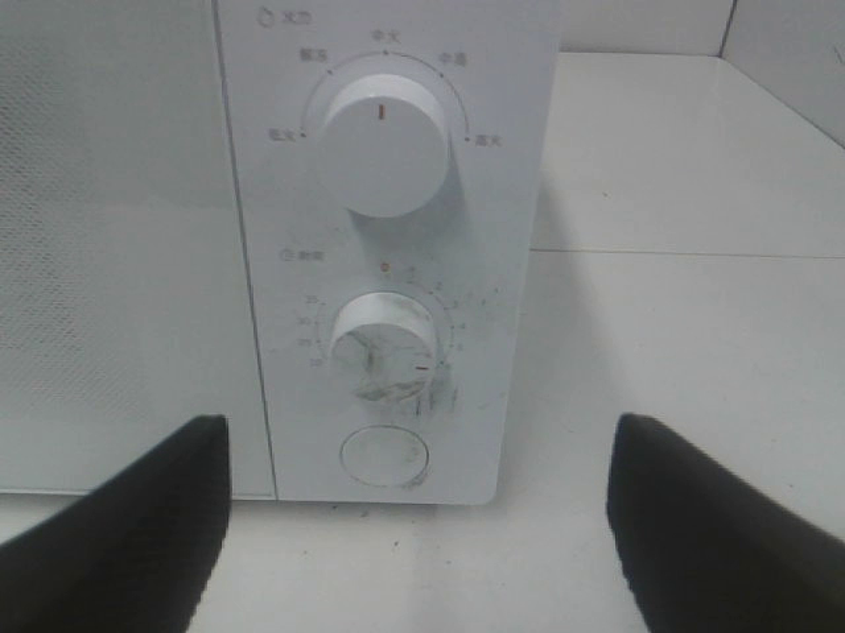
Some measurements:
how far sideways is the white microwave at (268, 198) from the tool tip
Answer:
left 46 mm
Is the round button at (379, 455) further left than the gripper is?
Answer:
yes
how far forward along the approach axis is the white microwave relative to the finger tips
Answer:
102 mm
Up or down in the image to point at the white microwave?
Answer:
up
I need the approach-axis distance from the fingertips to the round button at (379, 455).
Answer:
125 mm
